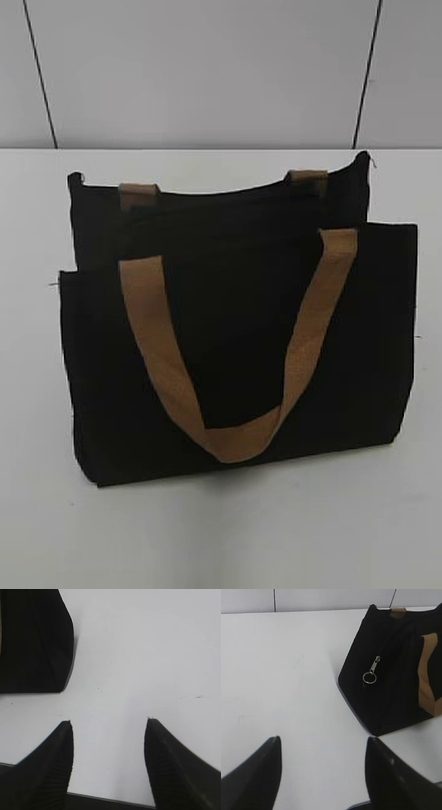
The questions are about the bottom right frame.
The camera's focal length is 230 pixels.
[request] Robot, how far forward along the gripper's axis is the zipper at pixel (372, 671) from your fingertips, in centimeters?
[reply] 23.4 centimeters.
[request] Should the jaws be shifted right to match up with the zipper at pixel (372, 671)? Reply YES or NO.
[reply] YES.
